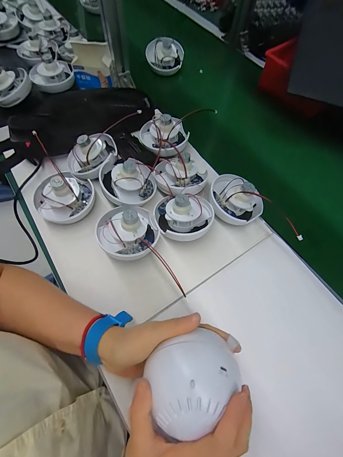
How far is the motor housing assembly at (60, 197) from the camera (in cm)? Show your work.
Edges: (33, 198), (95, 198)
Actual span ≈ 11.4 cm
Span in the image = 95 − 33 = 62 px
Focal length ≈ 220 px
Depth = focal length × actual span / span in the image = 220 × 11.4 / 62 = 40.5 cm
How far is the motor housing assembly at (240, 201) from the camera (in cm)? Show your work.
Edges: (210, 200), (262, 200)
Actual span ≈ 10.1 cm
Span in the image = 262 − 210 = 52 px
Depth = focal length × actual span / span in the image = 220 × 10.1 / 52 = 42.7 cm
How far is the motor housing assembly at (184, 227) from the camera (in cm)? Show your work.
Edges: (153, 218), (214, 218)
Actual span ≈ 10.7 cm
Span in the image = 214 − 153 = 61 px
Depth = focal length × actual span / span in the image = 220 × 10.7 / 61 = 38.6 cm
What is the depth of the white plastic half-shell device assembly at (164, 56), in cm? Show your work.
Edges: (164, 36), (164, 76)
Actual span ≈ 11.2 cm
Span in the image = 76 − 36 = 40 px
Depth = focal length × actual span / span in the image = 220 × 11.2 / 40 = 61.6 cm
